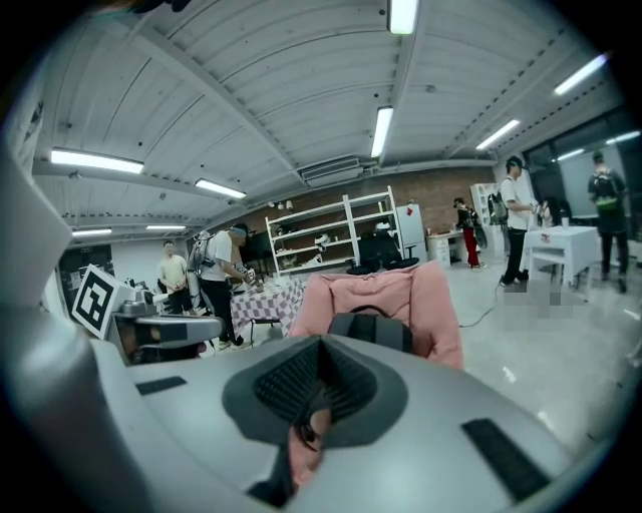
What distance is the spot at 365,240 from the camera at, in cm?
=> 303.1cm
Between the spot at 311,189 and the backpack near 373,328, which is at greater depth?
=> the spot at 311,189
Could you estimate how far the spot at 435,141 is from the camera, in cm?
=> 246.1cm
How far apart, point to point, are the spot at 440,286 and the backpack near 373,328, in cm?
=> 29.4cm
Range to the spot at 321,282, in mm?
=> 771mm
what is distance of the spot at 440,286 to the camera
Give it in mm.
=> 456mm
